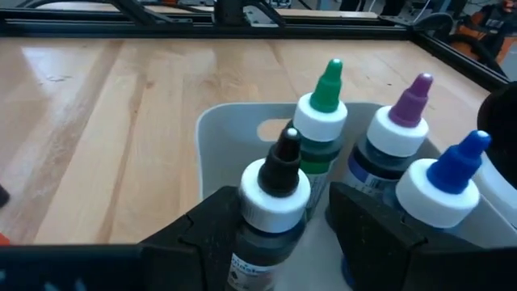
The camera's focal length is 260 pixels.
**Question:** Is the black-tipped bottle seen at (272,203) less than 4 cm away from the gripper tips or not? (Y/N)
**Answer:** Y

